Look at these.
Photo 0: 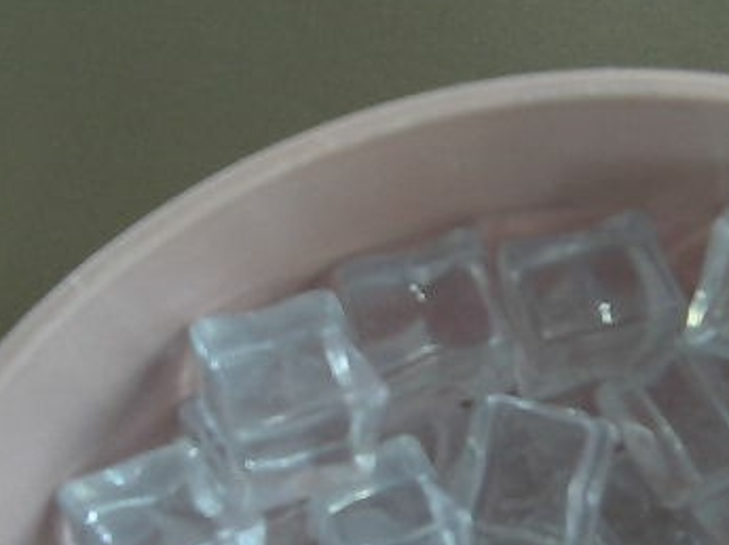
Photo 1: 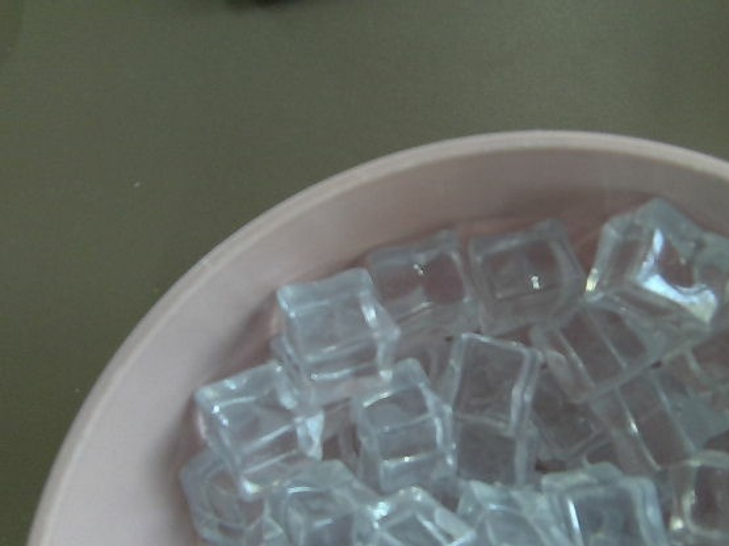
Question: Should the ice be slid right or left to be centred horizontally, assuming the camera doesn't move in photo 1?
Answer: left

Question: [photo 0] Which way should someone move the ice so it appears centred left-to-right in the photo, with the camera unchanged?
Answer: left

